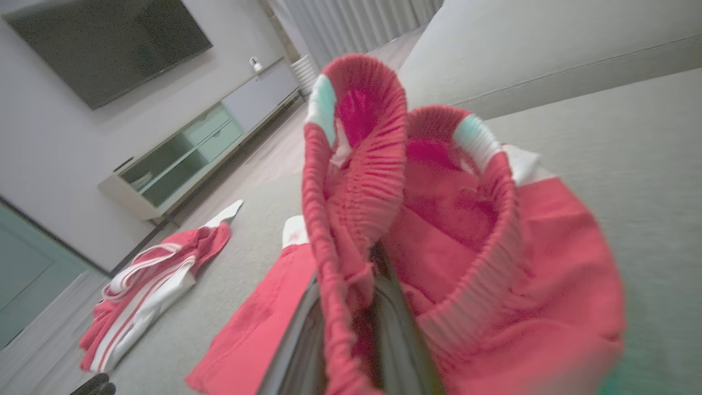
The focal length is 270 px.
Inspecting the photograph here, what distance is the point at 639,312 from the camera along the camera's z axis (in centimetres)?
10.1

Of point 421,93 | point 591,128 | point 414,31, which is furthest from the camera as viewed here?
point 414,31

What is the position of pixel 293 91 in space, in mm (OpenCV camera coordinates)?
(-631, -1389, 2926)

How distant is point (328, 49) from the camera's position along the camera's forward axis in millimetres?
3572

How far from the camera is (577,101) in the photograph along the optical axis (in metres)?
0.223

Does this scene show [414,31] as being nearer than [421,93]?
No

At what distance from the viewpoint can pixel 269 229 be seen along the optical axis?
0.326 metres

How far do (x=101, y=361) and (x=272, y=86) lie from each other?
2873mm

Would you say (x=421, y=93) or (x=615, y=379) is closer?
(x=615, y=379)

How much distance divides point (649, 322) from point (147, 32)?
9.605 feet

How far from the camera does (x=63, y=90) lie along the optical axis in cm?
162.2

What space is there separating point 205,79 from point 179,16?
509mm

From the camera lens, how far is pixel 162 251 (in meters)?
0.328

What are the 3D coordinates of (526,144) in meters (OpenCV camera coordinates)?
(0.137, -0.059, 0.209)

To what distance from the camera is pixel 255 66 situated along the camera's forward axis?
2.822 meters

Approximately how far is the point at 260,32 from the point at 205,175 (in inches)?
77.19

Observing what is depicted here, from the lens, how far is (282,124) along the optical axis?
275.4 cm

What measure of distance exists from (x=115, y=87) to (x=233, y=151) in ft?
2.857

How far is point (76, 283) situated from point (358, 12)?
395.4 centimetres

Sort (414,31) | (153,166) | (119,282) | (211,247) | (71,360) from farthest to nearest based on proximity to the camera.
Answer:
(414,31), (153,166), (71,360), (211,247), (119,282)

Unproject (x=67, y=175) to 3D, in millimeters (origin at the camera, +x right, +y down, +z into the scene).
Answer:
(-1795, -278, 1637)

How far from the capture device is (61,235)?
1610 mm

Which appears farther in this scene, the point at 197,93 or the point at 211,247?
the point at 197,93
